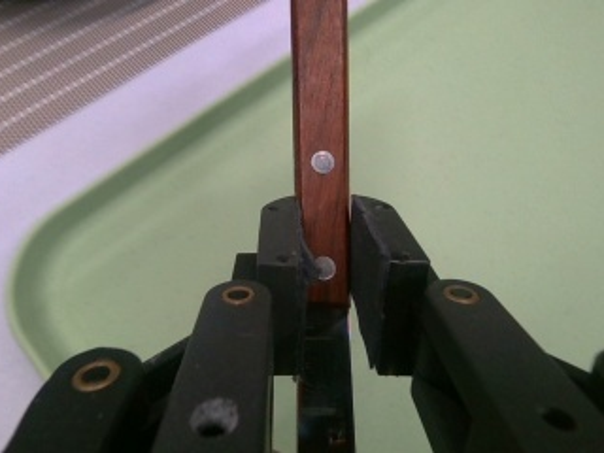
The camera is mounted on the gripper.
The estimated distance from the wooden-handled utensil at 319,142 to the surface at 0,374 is 5 inches.
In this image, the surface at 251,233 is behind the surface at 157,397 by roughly 4 inches.
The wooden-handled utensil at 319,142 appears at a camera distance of 4 inches.
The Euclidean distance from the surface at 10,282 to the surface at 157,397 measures 4 inches.
